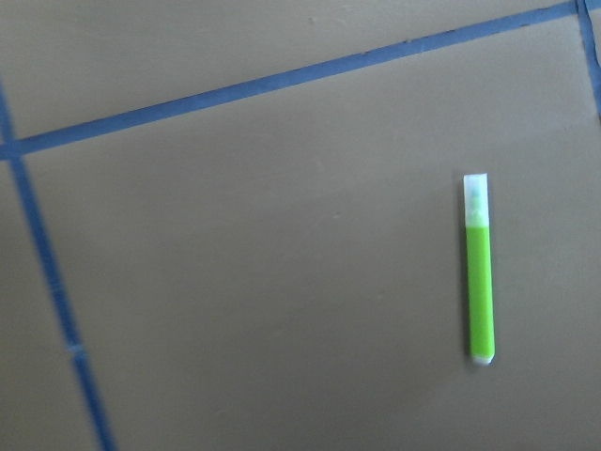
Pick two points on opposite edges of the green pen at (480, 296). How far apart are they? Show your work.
Actual size ≈ 13.3 cm
Endpoints: (475, 175), (483, 364)
Size in pixels = √((483 − 475)² + (364 − 175)²) = 189 px
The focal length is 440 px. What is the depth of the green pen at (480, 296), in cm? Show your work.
Depth = focal length × actual size / size in pixels = 440 × 13.3 / 189 = 31.0 cm
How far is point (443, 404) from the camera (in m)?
0.30
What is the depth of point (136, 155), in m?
0.26
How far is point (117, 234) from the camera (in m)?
0.26
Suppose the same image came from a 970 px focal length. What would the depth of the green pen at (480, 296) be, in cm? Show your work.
Depth = focal length × actual size / size in pixels = 970 × 13.3 / 189 = 68.3 cm
